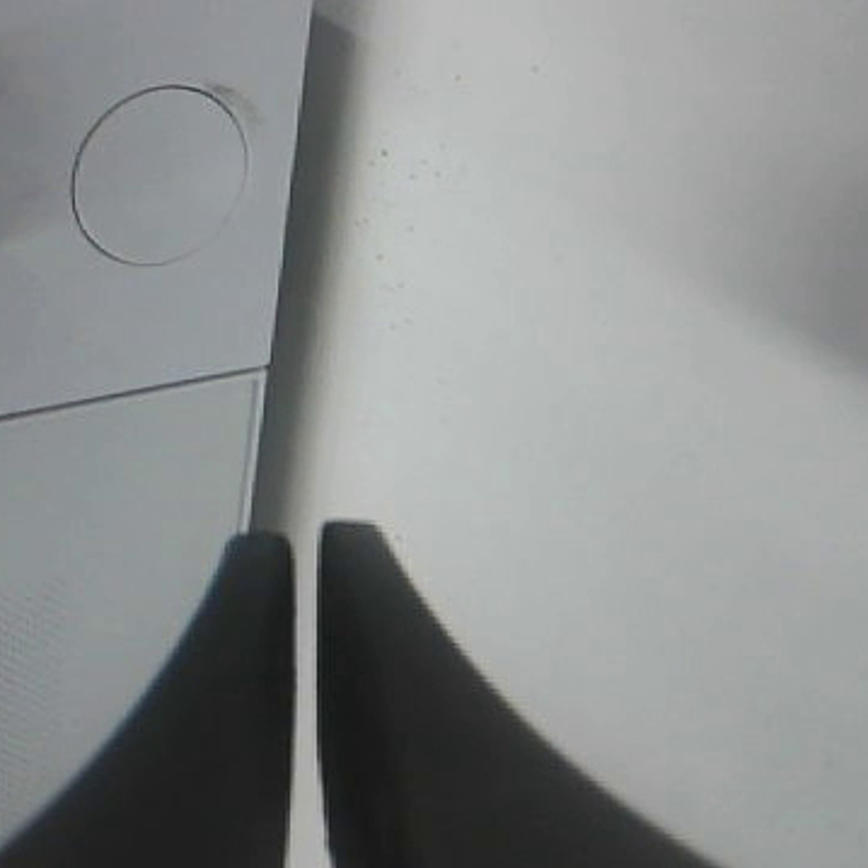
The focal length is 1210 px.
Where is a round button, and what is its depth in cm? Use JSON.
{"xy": [160, 177], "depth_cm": 21.7}
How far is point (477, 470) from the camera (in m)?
0.210
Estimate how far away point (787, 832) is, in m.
0.159
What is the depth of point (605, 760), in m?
0.187
